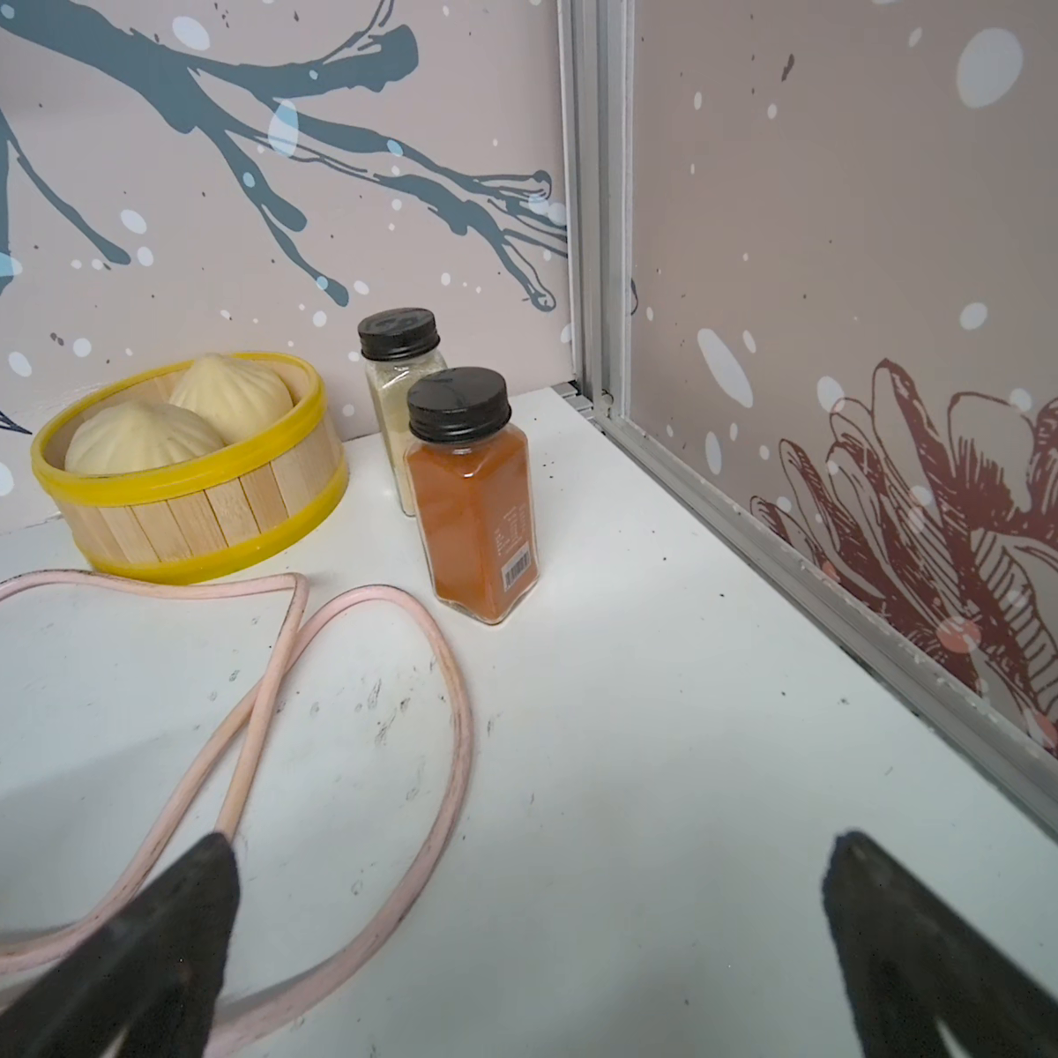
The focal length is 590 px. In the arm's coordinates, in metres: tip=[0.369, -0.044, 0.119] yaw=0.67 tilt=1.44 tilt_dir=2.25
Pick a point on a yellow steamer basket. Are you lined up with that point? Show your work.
Yellow steamer basket: pixel (199, 524)
Spot straight below the gripper: below the image
Offset right in the image ≈ -0.182 m
Offset up in the image ≈ 0.211 m
Image right, in the arm's axes = (cos(yaw), sin(yaw)) = (cos(0.67), sin(0.67)) = (0.784, 0.621)
Image up, in the arm's axes = (-sin(yaw), cos(yaw)) = (-0.621, 0.784)
Move = offset right * image right + offset up * image up = -0.182 * (0.784, 0.621) + 0.211 * (-0.621, 0.784) = (-0.274, 0.052) m
Goal = tip + move = (0.369, -0.044) + (-0.274, 0.052) = (0.095, 0.008) m
Distance to move = sqrt((-0.274)^2 + 0.052^2) = 0.279 m
Lined up (within 0.02 m)? 0.279 >= 0.02, so no
